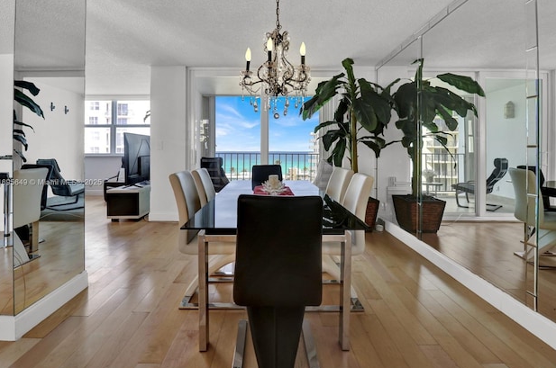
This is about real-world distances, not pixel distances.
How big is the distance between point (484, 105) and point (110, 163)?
8007mm

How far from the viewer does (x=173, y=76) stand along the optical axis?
542 cm

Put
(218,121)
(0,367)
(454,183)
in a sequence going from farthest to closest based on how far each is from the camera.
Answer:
1. (218,121)
2. (454,183)
3. (0,367)

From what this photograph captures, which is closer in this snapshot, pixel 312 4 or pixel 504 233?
pixel 504 233

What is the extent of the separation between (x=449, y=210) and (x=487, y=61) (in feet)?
4.31

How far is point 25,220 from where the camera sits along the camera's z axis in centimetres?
200

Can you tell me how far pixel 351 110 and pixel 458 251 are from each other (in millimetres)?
2147

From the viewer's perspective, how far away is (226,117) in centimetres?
682

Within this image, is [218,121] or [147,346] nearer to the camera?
[147,346]

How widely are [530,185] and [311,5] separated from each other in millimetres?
2423

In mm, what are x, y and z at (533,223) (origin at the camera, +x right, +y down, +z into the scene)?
(1553, 241, 2113)

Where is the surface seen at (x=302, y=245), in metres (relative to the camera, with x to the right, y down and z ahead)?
(0.09, 0.24, 1.35)

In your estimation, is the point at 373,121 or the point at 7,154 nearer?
the point at 7,154

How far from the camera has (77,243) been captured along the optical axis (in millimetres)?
2544

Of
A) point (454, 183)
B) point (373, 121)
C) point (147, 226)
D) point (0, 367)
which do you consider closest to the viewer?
point (0, 367)

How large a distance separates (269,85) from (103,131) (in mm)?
6912

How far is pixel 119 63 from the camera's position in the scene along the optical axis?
5269 millimetres

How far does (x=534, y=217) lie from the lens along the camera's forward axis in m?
2.10

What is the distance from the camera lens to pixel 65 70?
2.33 meters

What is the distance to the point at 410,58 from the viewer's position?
4.01m

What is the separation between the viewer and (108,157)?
27.3 feet

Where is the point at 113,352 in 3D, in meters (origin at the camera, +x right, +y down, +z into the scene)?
(-0.85, 0.87, 1.77)

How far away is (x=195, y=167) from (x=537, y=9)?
4733 millimetres
